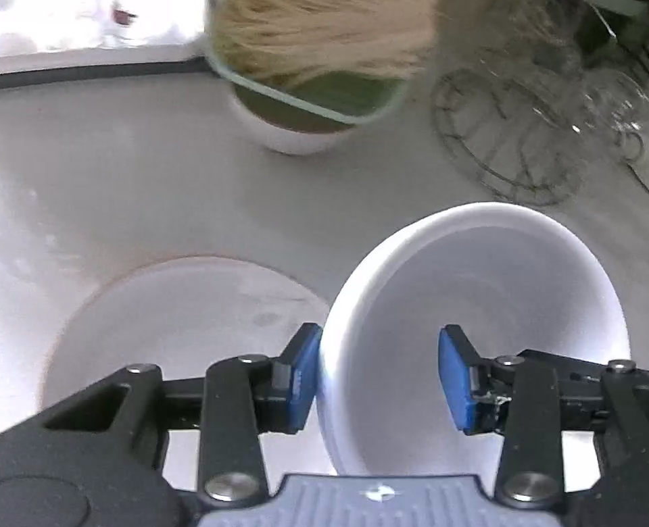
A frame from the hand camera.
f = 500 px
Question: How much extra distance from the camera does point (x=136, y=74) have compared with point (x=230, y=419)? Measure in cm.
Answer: 30.7

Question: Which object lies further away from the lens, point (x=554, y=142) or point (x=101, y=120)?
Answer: point (x=554, y=142)

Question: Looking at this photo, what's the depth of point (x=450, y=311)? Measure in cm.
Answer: 19.4

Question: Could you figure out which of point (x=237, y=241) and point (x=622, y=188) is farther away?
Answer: point (x=622, y=188)

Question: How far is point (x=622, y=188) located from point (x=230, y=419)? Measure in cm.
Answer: 53.4

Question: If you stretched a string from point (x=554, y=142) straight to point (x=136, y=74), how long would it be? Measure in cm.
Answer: 41.0

